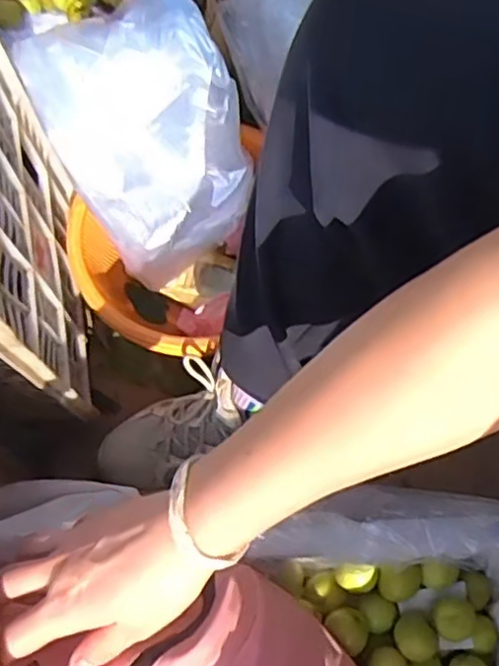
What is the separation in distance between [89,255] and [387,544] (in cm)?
45.5

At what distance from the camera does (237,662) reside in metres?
0.360

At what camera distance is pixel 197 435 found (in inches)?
24.04

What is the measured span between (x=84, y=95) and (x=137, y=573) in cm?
43.4

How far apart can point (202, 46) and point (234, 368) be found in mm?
297

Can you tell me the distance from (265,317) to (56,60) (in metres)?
0.318

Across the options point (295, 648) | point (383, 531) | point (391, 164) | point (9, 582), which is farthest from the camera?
point (383, 531)

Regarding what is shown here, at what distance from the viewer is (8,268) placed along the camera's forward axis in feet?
1.723

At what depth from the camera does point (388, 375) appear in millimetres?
247

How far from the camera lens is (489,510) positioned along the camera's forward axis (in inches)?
17.83

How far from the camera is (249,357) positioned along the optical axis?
0.520 metres

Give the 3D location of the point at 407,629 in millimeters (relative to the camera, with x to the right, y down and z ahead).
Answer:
(119, 224, 476)

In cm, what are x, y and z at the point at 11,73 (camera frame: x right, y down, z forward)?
(-21.2, -23.2, 60.0)

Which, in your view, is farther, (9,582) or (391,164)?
(9,582)

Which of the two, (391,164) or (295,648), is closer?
(391,164)

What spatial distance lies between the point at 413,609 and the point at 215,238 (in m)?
0.388

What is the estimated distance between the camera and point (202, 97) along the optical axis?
607 millimetres

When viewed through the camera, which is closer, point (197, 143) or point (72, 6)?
point (197, 143)

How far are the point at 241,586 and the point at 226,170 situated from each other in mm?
412

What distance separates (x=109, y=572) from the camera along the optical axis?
332 millimetres

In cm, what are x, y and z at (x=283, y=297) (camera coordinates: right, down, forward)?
(2.4, -2.5, 44.9)

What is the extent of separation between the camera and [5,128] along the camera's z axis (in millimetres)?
578

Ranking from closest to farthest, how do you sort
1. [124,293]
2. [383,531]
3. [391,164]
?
1. [391,164]
2. [383,531]
3. [124,293]
